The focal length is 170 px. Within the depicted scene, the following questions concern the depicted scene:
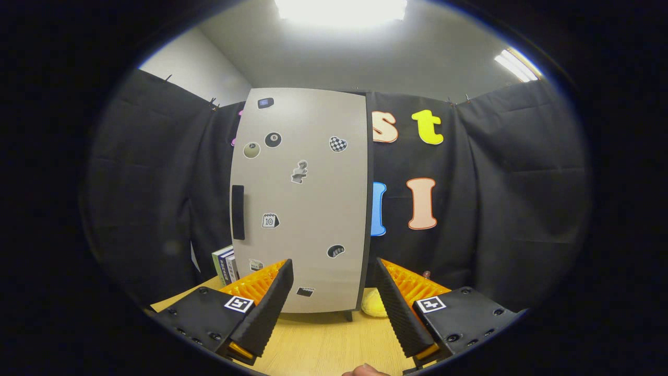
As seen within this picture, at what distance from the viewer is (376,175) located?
86.2cm

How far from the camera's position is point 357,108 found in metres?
0.430

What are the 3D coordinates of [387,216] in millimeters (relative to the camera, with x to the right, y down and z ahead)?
(249, 130, 849)

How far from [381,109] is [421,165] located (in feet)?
1.472

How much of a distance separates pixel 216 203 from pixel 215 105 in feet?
3.101

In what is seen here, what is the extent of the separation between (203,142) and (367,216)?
4.054ft

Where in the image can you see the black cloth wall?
(521,208)

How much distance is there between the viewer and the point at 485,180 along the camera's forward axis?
2.222 ft

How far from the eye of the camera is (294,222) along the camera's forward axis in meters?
0.373

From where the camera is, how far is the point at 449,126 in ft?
2.668

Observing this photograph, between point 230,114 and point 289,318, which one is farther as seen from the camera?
point 230,114

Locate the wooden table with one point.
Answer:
[318,345]

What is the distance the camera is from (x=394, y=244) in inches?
33.02

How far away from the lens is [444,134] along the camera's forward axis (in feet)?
2.699

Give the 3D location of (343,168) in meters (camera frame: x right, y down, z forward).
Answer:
(0.011, -0.074, 0.413)

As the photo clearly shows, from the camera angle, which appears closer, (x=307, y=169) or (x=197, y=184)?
(x=307, y=169)

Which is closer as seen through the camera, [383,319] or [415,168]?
[383,319]

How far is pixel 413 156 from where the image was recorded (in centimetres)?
85.9

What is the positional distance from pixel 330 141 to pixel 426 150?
2.262ft
